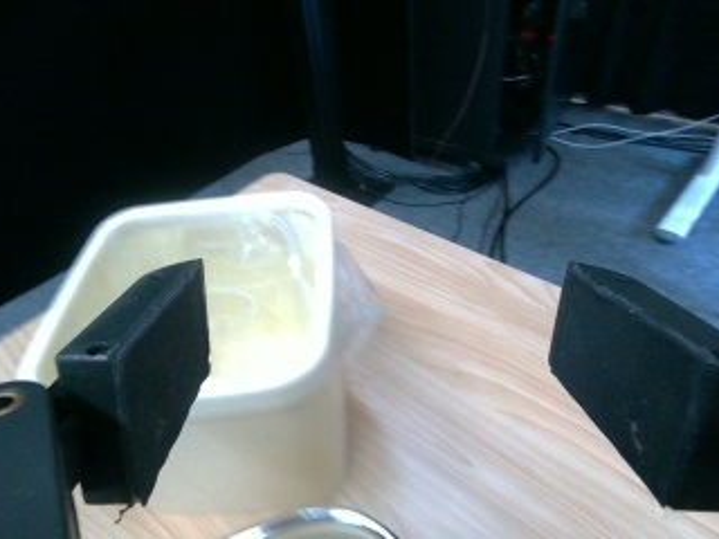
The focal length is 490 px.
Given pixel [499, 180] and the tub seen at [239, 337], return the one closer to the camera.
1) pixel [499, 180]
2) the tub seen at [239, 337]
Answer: 2
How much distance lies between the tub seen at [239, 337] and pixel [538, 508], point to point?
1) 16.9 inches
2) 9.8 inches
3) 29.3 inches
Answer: 2
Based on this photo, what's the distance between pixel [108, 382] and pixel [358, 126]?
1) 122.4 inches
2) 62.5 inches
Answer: 2
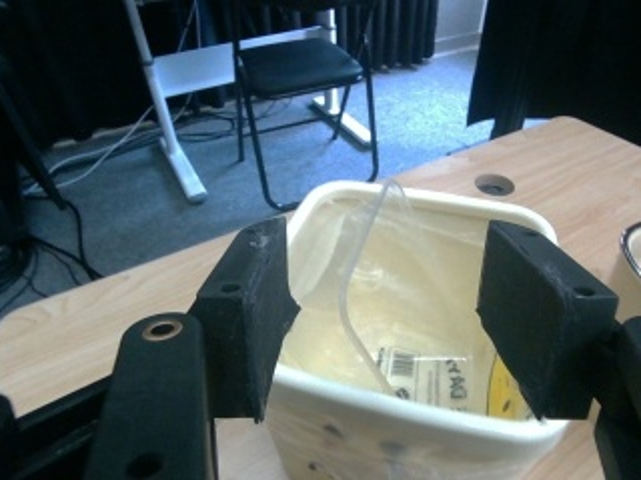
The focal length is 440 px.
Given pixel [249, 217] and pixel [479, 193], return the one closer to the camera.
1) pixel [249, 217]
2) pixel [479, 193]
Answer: 2
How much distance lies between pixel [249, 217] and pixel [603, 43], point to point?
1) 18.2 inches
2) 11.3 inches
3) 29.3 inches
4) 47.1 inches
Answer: 4
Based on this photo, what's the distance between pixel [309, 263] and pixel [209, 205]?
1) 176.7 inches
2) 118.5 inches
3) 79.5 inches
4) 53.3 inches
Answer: 4
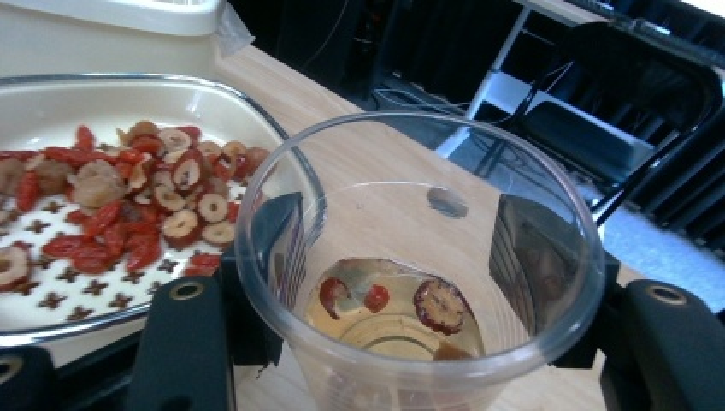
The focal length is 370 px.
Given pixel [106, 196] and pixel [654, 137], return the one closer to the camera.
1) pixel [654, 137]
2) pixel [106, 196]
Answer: 2
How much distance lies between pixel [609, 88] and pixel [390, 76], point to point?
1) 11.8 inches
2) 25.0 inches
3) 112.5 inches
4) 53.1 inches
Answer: 4
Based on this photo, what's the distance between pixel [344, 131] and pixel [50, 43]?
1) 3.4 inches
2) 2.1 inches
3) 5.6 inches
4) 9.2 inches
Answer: 4
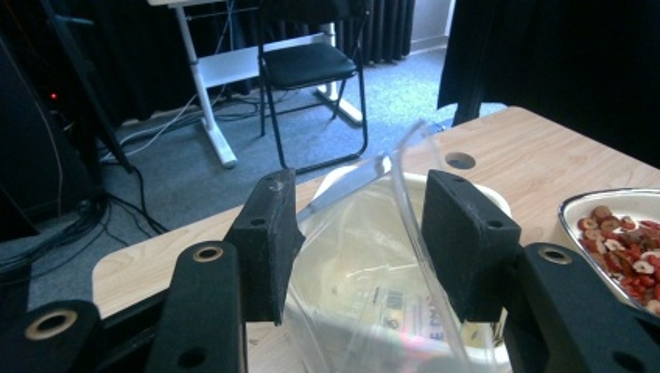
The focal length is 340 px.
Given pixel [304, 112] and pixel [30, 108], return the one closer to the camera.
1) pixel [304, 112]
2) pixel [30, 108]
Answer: 2
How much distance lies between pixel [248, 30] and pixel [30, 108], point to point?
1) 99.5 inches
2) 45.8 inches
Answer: 2
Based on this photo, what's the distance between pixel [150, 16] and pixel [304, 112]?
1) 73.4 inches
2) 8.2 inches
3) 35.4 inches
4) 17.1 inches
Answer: 3
